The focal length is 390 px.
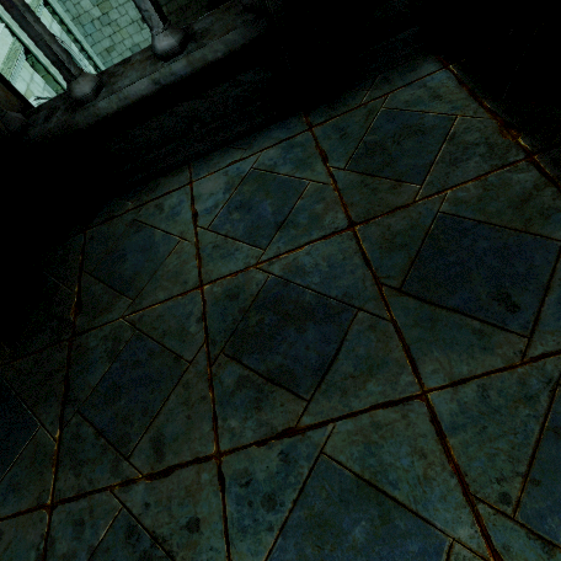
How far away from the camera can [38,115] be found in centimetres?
406

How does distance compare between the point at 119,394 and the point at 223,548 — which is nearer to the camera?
the point at 223,548

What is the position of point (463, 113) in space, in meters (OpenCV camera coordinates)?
(1.54, -1.41, 3.34)

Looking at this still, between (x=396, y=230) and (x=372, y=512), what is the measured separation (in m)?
1.86

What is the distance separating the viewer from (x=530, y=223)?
8.77 ft

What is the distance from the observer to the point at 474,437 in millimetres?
2197

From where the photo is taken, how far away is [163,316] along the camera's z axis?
11.1 ft

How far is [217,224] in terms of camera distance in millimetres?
3702

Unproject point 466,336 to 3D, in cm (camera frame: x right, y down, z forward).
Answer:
(114, 34, 246)

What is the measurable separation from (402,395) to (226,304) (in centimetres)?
150

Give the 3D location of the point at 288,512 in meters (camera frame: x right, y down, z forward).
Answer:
(0.04, 1.34, 2.32)

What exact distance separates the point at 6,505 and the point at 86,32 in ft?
48.1

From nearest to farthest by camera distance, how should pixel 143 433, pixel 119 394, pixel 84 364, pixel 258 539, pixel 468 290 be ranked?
pixel 258 539 → pixel 468 290 → pixel 143 433 → pixel 119 394 → pixel 84 364

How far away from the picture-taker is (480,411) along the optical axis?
7.37 ft

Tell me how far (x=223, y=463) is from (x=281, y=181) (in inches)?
95.5

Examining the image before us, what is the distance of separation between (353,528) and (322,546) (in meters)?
0.20

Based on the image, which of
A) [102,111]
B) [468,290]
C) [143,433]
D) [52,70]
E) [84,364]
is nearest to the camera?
[468,290]

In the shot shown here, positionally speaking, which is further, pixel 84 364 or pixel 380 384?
pixel 84 364

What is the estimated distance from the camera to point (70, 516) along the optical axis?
2762 millimetres

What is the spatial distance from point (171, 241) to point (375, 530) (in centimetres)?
285

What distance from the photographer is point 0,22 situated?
9.13m

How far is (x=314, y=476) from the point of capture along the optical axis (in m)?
2.37

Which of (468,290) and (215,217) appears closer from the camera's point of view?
(468,290)
